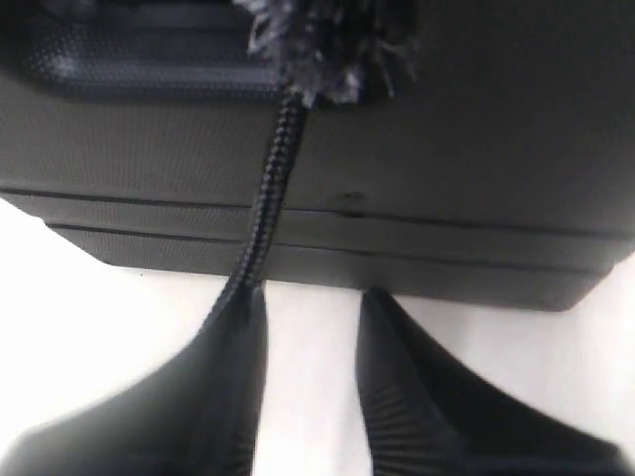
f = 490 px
Has the surface at <144, 143> got more than 7.2 cm of space between it and the camera?
1) No 2) Yes
2
camera to the surface at <211, 290> distance pls
1) 31.0 cm 2) 54.5 cm 3) 10.0 cm 4) 17.6 cm
1
Of the surface at <183, 46> and the surface at <296, 443>, which lies nearer to the camera?
1) the surface at <183, 46> 2) the surface at <296, 443>
1
hey which is further back, the surface at <596, 58> or the surface at <153, 367>
1) the surface at <596, 58> 2) the surface at <153, 367>
2
